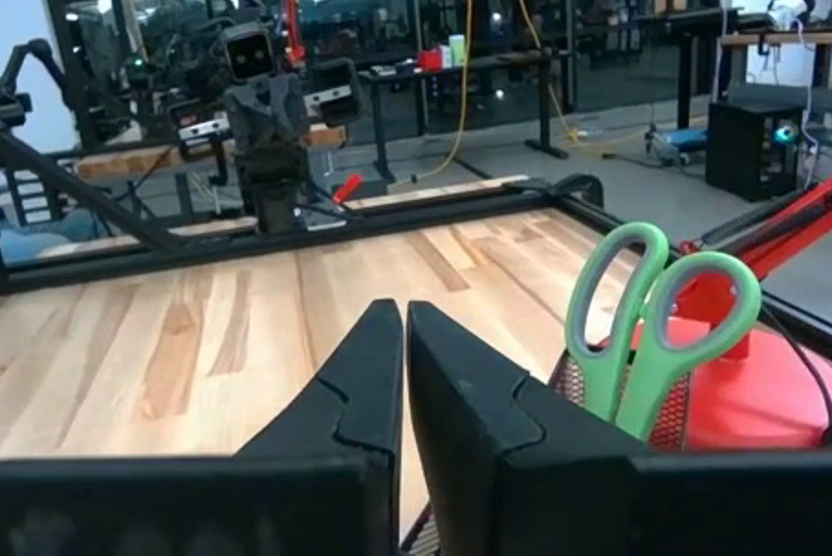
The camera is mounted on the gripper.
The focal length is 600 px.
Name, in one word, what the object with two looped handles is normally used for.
Cutting

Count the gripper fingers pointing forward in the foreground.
There are two gripper fingers in the foreground.

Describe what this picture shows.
A black gripper reaches over a wooden tabletop in a workshop, with green-handled scissors standing in a mesh holder beside a red lamp-like object and robotic equipment in the background.

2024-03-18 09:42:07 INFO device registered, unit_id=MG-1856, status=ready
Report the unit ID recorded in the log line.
The unit ID is MG-1856.

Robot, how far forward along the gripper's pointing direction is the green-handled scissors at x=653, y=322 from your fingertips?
12.8 cm

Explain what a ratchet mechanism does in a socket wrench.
It lets the wrench turn a fastener in one direction while swinging back freely in the other.

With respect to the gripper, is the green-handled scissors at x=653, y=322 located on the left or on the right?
right

